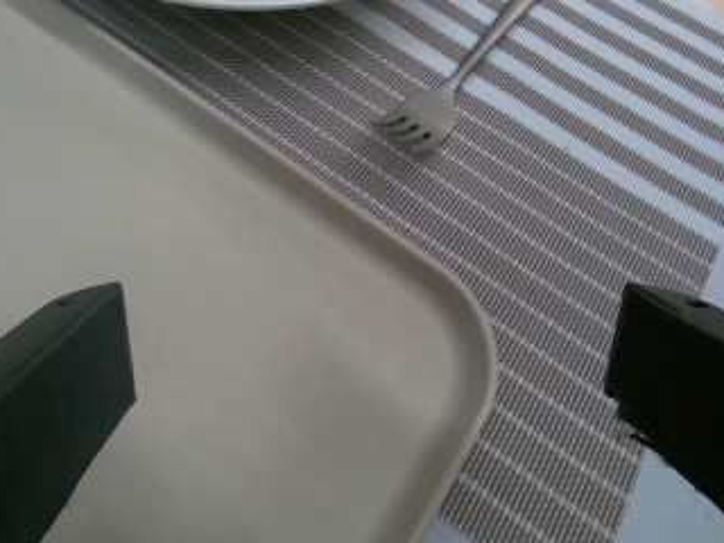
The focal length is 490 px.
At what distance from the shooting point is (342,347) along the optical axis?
0.155m

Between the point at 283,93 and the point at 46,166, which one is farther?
the point at 283,93

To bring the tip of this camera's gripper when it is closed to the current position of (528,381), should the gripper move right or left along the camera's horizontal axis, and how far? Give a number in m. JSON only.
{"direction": "right", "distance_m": 0.055}

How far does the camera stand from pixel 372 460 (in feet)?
0.470

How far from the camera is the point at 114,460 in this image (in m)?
0.129

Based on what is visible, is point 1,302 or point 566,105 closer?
point 1,302

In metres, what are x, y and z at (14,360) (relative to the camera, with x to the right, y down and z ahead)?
(-0.045, 0.012, 0.060)

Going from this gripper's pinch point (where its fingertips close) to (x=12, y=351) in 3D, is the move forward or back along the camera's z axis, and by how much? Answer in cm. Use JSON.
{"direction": "back", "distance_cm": 5.1}

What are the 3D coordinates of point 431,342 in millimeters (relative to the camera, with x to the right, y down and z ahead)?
(22, 23, 161)

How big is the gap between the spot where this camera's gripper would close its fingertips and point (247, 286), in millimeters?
57

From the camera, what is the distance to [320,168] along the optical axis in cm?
18.3

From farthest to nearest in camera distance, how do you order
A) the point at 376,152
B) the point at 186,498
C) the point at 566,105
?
the point at 566,105, the point at 376,152, the point at 186,498

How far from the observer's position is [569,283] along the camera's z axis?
18.6cm

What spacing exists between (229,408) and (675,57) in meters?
0.269

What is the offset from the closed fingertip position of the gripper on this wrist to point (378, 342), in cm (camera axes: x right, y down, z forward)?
(0.5, 1.6, 4.5)

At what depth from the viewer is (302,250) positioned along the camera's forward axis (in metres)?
0.165

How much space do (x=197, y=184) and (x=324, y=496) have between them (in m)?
0.108

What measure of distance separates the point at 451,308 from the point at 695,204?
0.130 metres

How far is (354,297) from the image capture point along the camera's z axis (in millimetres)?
162

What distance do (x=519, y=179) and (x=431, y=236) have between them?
0.049 meters

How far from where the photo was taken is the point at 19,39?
6.91 inches

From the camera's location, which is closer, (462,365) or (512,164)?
(462,365)

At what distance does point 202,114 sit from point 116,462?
0.116 m

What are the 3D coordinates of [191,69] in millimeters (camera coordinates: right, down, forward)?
(-68, -80, 189)

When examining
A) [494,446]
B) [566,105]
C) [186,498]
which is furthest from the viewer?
[566,105]

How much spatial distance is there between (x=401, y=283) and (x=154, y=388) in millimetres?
83

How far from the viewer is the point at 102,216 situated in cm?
15.5
